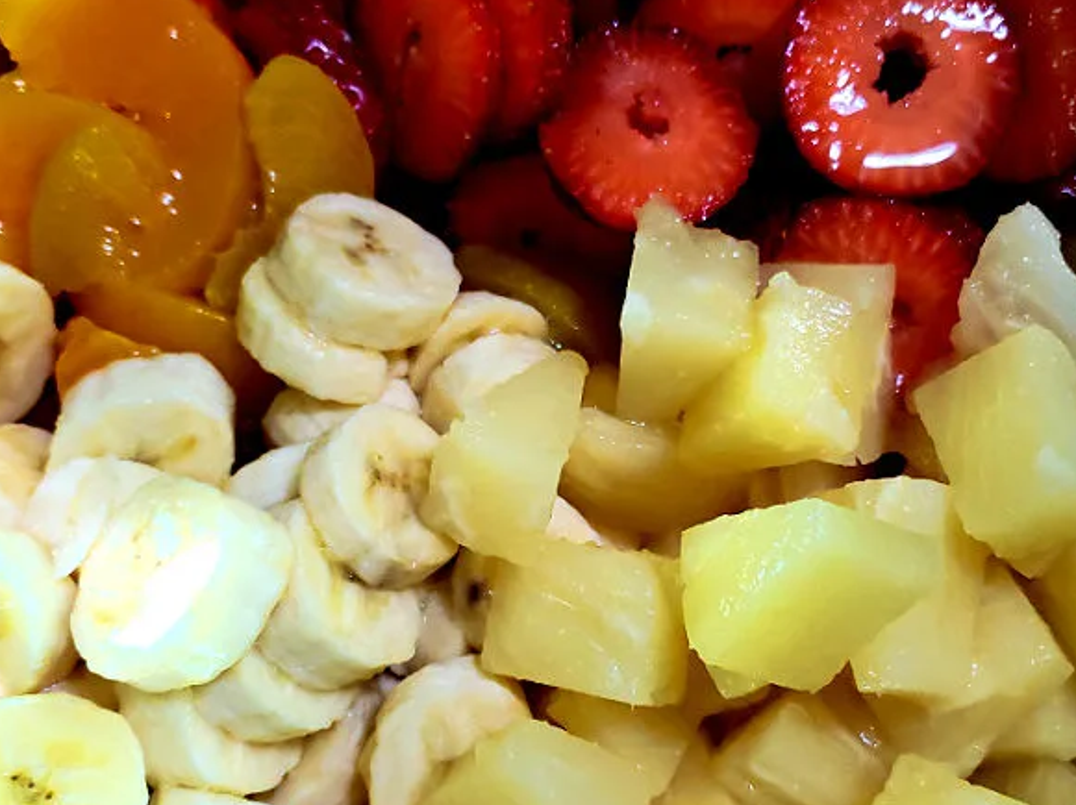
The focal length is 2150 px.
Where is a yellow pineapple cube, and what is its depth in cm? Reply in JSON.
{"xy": [1025, 448], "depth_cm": 25.9}
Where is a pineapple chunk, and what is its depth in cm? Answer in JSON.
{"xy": [797, 591], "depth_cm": 25.2}
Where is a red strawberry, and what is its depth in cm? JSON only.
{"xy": [899, 73], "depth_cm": 30.1}
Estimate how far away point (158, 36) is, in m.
0.284
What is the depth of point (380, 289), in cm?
27.9
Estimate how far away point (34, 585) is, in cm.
26.5
